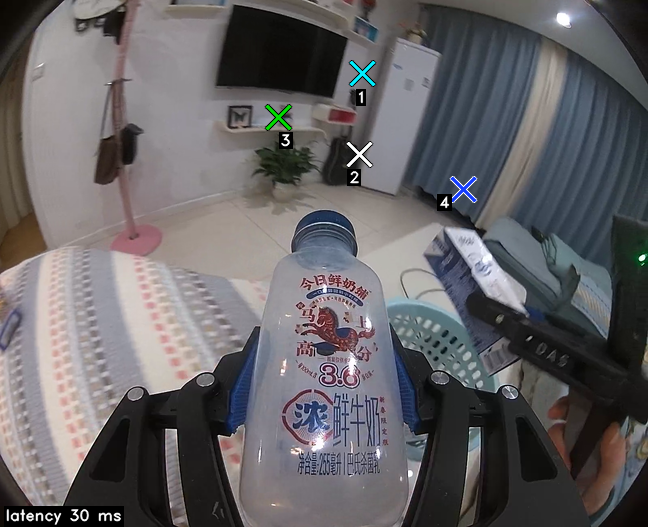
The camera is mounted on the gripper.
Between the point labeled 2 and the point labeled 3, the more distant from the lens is the point labeled 2.
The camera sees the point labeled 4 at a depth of 2.20 m.
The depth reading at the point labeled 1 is 1.86 m.
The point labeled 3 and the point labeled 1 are 1.03 m apart.
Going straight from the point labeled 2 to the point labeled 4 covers 1.17 m.
